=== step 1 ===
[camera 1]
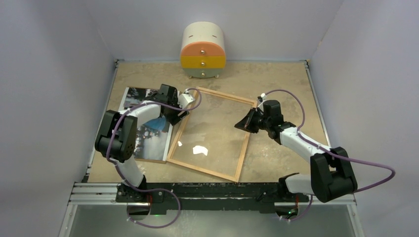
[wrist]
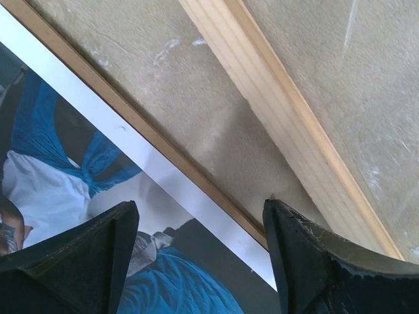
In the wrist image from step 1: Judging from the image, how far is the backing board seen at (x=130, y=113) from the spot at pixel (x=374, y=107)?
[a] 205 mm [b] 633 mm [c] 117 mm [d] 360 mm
c
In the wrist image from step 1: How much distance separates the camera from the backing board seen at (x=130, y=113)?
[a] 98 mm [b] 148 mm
b
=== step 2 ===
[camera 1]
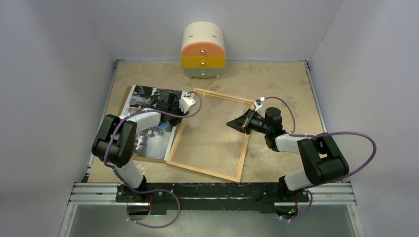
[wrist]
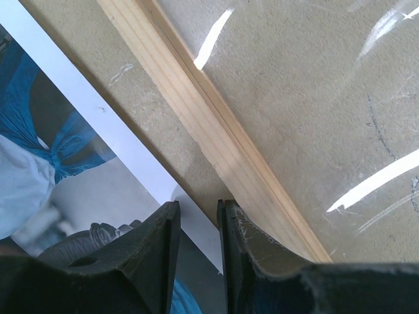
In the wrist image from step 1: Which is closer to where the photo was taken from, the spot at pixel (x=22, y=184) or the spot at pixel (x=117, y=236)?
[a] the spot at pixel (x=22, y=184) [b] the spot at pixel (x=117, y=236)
b
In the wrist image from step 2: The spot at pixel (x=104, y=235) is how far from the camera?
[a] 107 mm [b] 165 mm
b
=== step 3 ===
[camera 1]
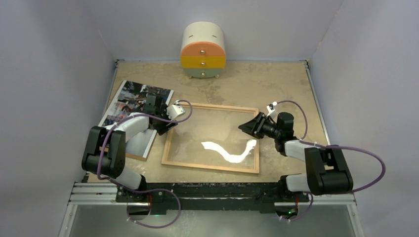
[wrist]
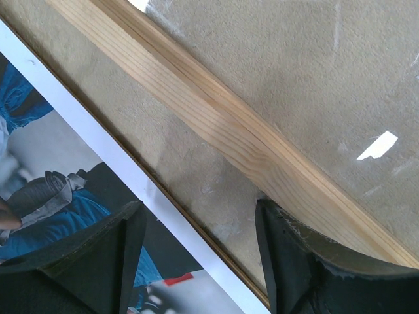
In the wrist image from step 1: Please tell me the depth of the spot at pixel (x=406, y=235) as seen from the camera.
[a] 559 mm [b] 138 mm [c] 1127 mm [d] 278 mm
b
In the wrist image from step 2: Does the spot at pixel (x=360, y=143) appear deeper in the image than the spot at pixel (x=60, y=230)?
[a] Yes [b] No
b
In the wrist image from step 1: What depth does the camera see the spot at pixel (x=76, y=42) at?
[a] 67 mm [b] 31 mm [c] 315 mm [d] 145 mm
d
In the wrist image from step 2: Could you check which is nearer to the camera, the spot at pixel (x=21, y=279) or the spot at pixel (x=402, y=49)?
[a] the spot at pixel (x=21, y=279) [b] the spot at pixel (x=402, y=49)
a
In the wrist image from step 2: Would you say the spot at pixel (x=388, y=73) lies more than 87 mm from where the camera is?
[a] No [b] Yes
b
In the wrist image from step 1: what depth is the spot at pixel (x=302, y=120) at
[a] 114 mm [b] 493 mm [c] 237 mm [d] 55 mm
a
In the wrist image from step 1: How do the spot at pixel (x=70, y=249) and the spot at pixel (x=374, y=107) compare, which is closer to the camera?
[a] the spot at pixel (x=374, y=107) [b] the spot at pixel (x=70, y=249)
b
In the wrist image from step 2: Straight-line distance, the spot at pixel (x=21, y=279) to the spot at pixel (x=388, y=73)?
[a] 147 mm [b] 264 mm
a
